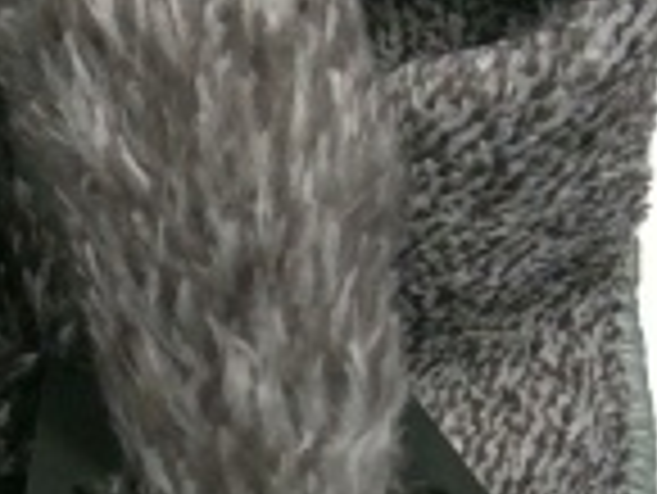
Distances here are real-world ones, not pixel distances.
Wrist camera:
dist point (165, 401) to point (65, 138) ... 2 cm
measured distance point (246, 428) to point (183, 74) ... 3 cm
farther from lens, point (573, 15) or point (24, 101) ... point (573, 15)
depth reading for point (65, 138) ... 8 cm
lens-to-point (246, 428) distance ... 7 cm
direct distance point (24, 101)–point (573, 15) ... 6 cm
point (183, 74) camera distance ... 8 cm
